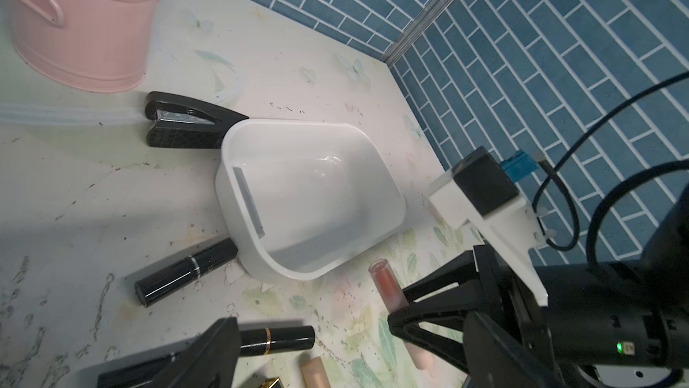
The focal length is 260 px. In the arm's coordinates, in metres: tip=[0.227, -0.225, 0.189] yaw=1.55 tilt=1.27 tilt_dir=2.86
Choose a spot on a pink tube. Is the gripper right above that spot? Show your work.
Pink tube: at (380, 270)
Going straight down, the gripper lands at: (201, 367)
Error right in the image: about 0.083 m
Error up in the image: about 0.056 m
Image right, in the arm's axes = (cos(yaw), sin(yaw)) = (cos(1.55), sin(1.55)) = (0.021, 1.000)
Image up, in the arm's axes = (-sin(yaw), cos(yaw)) = (-1.000, 0.021)
Move = error right * image right + error up * image up = 0.083 * (0.021, 1.000) + 0.056 * (-1.000, 0.021) = (-0.054, 0.084) m
Target = tip + move = (0.227, -0.225) + (-0.054, 0.084) = (0.173, -0.141) m
Length of the move = sqrt((-0.054)^2 + 0.084^2) = 0.100 m
Lined up (within 0.02 m)? 0.100 >= 0.02, so no
